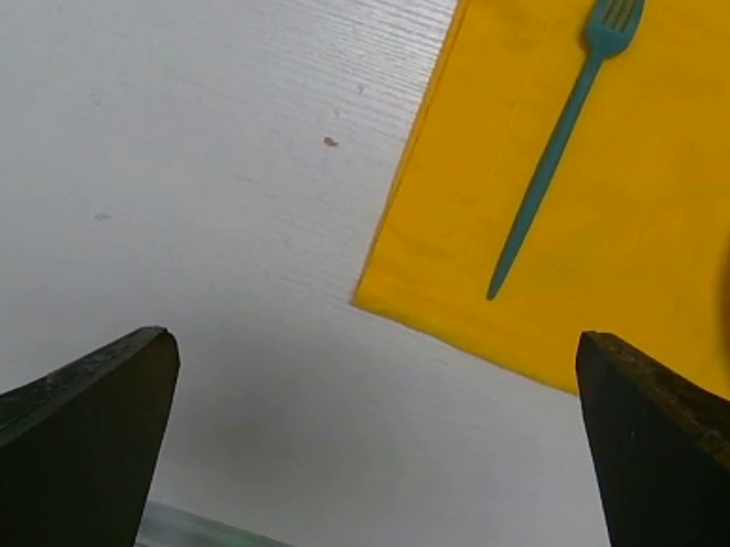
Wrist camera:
The surface at (663,234) lies at roughly 36.8 centimetres from the camera.
The distance between the lens and the counter seen at (95,89) is 36.3 centimetres.
Of the surface at (407,68) and the surface at (687,519), nearest the camera position is the surface at (687,519).
In this image, the depth of the surface at (674,504) is roughly 9.9 centimetres.
The distance between the camera and the surface at (303,38) comes out to 35.9 centimetres.
Seen from the camera, the surface at (74,346) lies at a depth of 38.0 centimetres.
